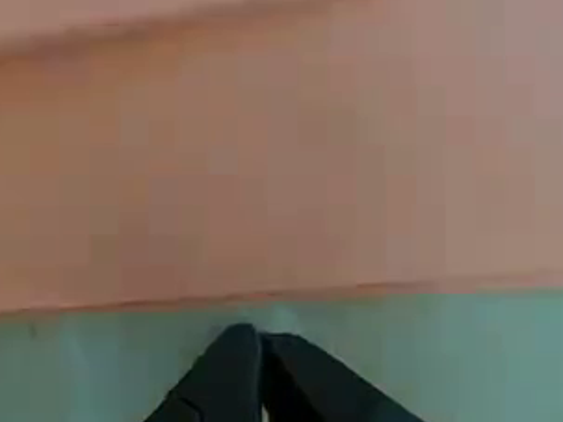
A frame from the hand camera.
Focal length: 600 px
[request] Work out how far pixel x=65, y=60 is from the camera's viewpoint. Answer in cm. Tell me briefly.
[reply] 11.0 cm, roughly.
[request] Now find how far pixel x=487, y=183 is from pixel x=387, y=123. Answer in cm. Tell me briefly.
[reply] Close to 2.0 cm.
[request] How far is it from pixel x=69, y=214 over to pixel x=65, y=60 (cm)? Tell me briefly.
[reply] Around 2.9 cm.
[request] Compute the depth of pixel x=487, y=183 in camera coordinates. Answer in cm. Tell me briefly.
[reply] Roughly 11.1 cm.
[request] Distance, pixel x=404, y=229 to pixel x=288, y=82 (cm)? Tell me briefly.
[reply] Somewhere around 3.4 cm.
